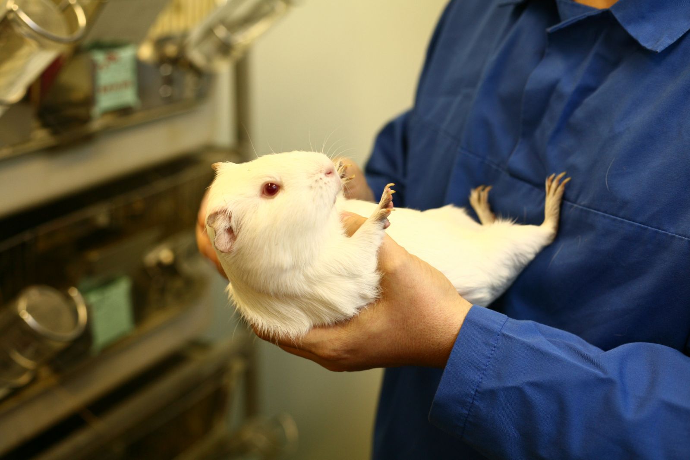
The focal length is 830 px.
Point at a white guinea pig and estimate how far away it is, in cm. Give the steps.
Position in the image: (333, 265)
Edge pixels: (209, 234), (549, 243)
Size in the image = sqrt((549 - 209)^2 + (243 - 234)^2) = 340 px
Physical size: about 25.5 cm
Depth = focal length * physical size / size in the image = 830 * 25.5 / 340 = 62.2 cm
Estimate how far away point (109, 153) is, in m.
0.747
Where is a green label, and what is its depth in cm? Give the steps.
Position in the image: (110, 312)
Edge pixels: (97, 352), (117, 278)
Size in the image = sqrt((117 - 97)^2 + (352 - 278)^2) = 77 px
Physical size: about 7.2 cm
Depth = focal length * physical size / size in the image = 830 * 7.2 / 77 = 77.6 cm
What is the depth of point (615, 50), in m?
0.612
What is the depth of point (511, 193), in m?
0.672
